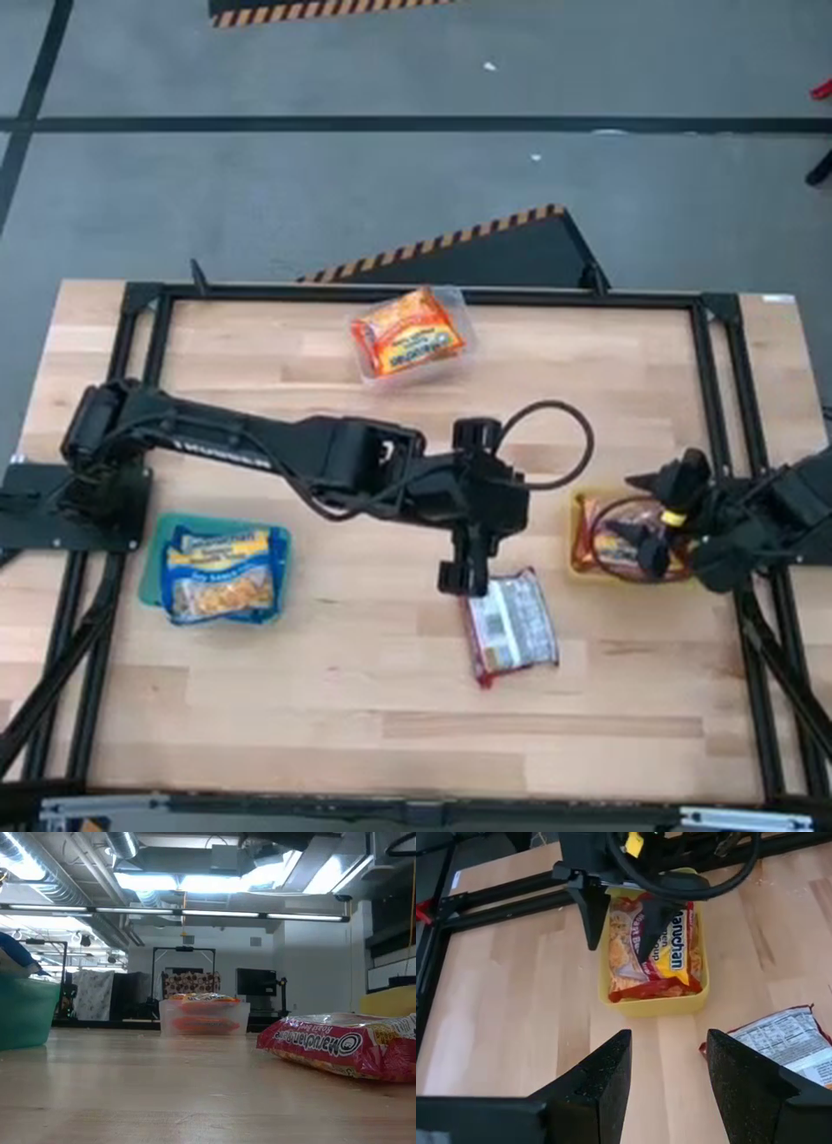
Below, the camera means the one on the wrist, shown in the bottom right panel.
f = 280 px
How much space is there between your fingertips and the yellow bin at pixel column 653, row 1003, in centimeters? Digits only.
20.2

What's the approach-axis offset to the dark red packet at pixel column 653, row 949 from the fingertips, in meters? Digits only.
0.200

